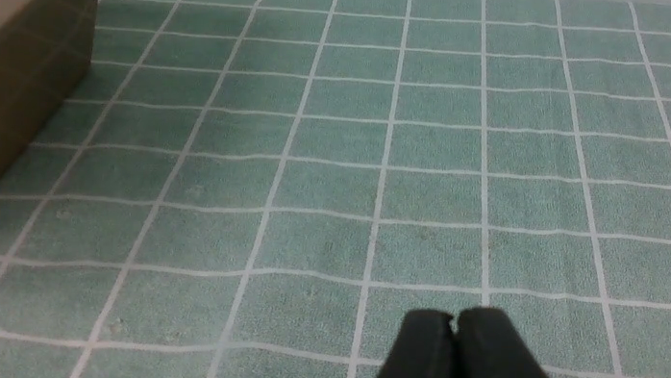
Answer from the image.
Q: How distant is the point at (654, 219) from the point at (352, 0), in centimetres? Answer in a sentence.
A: The distance separating the point at (352, 0) and the point at (654, 219) is roughly 27.5 cm.
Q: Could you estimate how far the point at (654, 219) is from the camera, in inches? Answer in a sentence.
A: Seen from the camera, the point at (654, 219) lies at a depth of 15.3 in.
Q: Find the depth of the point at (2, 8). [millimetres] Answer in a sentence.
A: From the lens, the point at (2, 8) is about 363 mm away.
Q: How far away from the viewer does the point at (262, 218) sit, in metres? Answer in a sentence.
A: The point at (262, 218) is at a depth of 0.395 m.
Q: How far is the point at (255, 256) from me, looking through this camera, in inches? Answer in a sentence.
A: The point at (255, 256) sits 14.8 in from the camera.
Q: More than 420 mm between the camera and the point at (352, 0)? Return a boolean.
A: true
